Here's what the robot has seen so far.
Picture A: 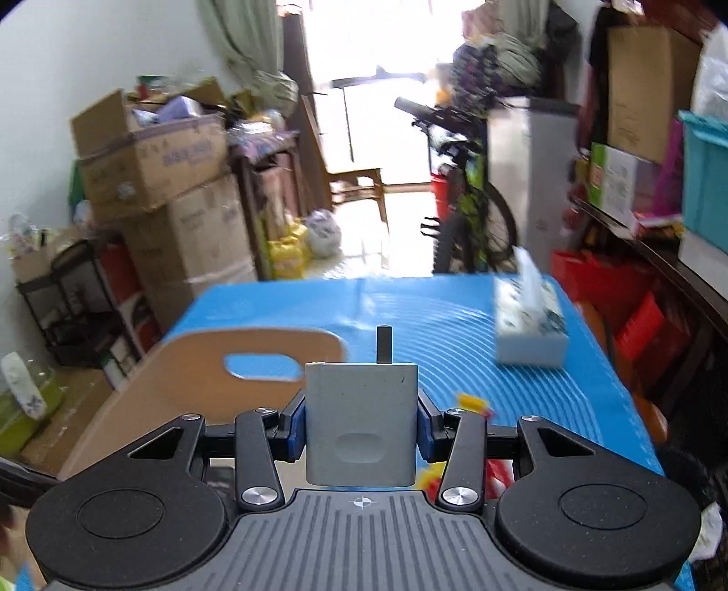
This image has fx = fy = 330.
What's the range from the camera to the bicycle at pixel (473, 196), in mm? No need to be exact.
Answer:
959 millimetres
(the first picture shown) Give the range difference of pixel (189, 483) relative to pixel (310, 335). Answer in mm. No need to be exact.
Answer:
-238 millimetres
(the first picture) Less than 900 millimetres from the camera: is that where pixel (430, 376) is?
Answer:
Yes
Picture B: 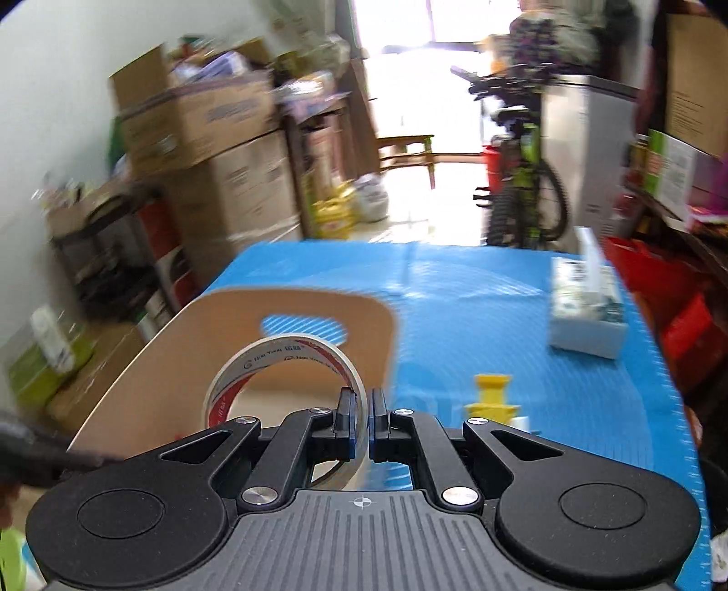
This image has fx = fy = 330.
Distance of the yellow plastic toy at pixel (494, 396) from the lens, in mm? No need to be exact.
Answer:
258 millimetres
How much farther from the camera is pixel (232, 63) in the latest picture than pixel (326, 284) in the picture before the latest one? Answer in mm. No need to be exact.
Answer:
152 millimetres
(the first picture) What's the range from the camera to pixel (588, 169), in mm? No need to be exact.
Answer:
910 millimetres
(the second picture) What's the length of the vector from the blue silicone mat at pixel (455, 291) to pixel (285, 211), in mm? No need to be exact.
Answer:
945 millimetres
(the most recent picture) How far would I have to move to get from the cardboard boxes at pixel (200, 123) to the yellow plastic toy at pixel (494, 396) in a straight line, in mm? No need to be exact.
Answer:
938 millimetres
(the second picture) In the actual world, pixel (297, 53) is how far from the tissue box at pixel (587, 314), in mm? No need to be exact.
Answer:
1910 millimetres
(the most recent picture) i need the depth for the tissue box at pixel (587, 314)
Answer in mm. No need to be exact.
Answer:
306 millimetres
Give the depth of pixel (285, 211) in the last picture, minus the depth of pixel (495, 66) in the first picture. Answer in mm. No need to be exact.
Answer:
-199 millimetres
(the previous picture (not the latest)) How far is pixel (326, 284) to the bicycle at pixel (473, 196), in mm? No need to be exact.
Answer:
619 millimetres
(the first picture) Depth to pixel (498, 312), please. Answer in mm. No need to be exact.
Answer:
406 millimetres
